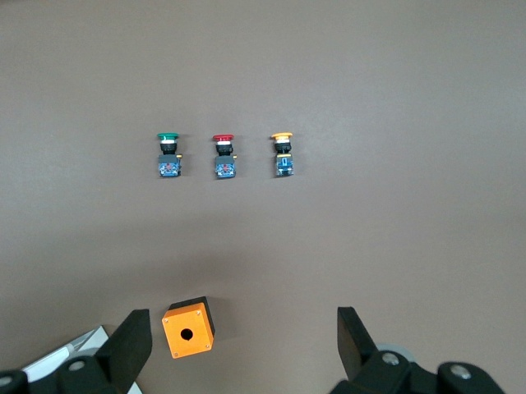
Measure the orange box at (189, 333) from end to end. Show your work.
Physical size ≈ 9.4 cm
Endpoints: (182, 302), (194, 353)
Size in pixels = √((194 - 182)² + (353 - 302)²) = 52 px
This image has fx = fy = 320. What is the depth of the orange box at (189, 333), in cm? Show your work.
Depth = focal length × physical size / size in pixels = 320 × 9.4 / 52 = 57.8 cm
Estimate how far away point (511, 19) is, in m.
0.588
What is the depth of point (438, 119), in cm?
60.1
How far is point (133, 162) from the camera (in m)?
0.592
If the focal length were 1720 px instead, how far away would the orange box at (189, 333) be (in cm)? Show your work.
Depth = focal length × physical size / size in pixels = 1720 × 9.4 / 52 = 310.9 cm
